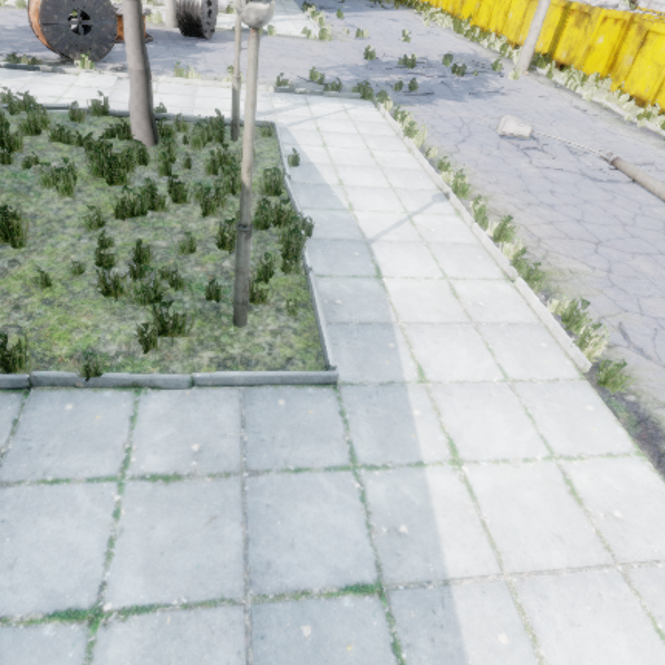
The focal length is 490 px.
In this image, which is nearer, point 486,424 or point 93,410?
point 93,410

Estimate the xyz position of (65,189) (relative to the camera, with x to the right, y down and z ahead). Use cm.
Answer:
(-418, -225, 734)

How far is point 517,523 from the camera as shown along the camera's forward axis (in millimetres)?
4486

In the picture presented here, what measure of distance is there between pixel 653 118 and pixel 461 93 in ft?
20.8

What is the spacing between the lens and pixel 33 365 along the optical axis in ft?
16.0

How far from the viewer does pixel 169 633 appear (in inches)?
136

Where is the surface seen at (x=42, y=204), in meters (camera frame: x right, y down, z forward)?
(-4.43, -1.95, 7.15)

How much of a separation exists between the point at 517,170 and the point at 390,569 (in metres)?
9.70

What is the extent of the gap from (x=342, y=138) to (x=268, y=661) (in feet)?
33.6

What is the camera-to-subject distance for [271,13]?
3658 millimetres

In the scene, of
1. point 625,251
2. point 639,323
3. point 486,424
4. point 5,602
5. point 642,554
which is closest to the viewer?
point 5,602

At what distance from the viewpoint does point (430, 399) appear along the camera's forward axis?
540cm

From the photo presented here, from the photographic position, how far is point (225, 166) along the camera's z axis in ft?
28.1

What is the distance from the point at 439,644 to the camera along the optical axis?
12.1 feet

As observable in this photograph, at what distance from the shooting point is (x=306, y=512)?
13.9ft

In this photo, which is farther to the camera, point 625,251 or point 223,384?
point 625,251

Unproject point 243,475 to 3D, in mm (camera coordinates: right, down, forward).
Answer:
(-784, 1214, 4386)

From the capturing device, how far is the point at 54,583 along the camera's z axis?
3.54m

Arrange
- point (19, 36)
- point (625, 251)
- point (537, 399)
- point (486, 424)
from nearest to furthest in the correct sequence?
1. point (486, 424)
2. point (537, 399)
3. point (625, 251)
4. point (19, 36)

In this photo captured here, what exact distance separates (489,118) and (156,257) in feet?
37.9

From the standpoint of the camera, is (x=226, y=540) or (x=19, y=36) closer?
(x=226, y=540)

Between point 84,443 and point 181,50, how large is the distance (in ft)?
51.7

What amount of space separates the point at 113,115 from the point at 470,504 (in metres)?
10.4
